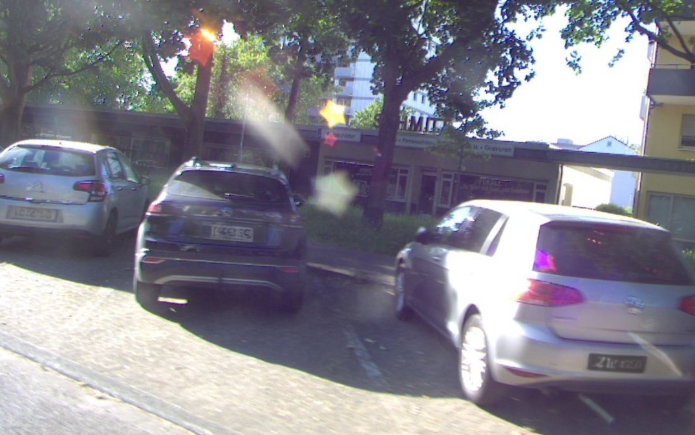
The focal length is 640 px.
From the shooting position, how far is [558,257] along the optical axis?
422 centimetres

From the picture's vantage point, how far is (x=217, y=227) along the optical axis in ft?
20.6

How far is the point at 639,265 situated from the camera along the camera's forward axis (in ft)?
13.9

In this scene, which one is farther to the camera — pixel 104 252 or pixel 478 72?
pixel 478 72

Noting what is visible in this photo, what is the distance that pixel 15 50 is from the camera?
23.7m

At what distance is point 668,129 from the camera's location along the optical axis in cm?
2526

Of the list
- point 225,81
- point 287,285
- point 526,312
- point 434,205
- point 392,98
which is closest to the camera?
point 526,312

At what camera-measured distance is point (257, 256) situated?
248 inches

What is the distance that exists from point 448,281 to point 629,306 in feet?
5.47

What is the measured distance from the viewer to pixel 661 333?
413 cm

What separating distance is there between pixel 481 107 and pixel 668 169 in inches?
294

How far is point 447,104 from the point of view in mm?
18147

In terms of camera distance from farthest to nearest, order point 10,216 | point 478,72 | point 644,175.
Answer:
point 644,175 > point 478,72 > point 10,216

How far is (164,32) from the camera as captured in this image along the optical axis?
44.3 feet

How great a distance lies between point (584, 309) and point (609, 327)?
193mm

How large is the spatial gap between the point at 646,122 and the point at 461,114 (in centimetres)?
1187

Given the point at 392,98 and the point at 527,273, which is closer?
the point at 527,273

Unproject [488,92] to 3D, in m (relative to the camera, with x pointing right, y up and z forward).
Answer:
(4.05, 3.41, 17.85)

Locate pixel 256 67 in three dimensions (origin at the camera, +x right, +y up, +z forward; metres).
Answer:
(-8.13, 13.13, 58.84)

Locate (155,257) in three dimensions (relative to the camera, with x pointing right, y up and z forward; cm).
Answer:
(-180, -36, 628)

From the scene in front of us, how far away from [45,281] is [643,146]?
2442 centimetres

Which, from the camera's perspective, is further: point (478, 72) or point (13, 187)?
point (478, 72)

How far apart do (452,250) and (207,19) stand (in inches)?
287
